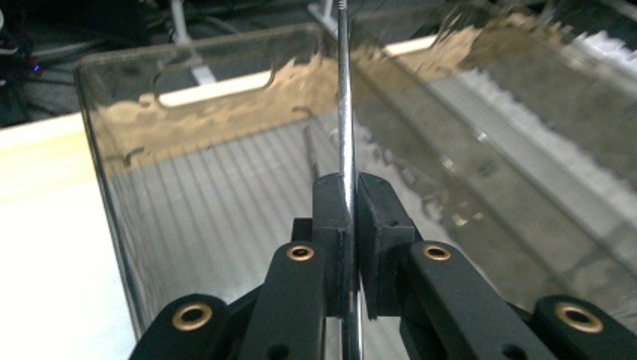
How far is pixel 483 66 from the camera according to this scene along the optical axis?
14.14 inches

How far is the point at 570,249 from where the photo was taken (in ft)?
0.528

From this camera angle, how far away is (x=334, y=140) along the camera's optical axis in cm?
26.6

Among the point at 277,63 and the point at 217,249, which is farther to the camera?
the point at 277,63

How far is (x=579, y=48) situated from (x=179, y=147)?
35.1 centimetres

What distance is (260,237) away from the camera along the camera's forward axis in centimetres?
20.8

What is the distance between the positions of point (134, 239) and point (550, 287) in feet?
0.609

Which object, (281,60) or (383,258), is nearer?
(383,258)

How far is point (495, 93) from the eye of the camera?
34.4cm

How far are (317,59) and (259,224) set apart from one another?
0.429ft

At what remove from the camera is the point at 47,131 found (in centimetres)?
24.4

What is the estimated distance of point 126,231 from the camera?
13.3 centimetres

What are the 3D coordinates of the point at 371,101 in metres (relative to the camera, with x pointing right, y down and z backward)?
(0.034, -0.051, -0.209)

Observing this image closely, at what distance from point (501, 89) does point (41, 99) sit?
1.409 metres

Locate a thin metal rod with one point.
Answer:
(346, 96)

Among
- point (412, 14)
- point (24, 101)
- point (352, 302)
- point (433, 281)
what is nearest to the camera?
point (433, 281)

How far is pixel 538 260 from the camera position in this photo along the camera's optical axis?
0.143m

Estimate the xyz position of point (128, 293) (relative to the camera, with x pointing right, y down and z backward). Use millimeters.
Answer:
(-63, 37, -107)
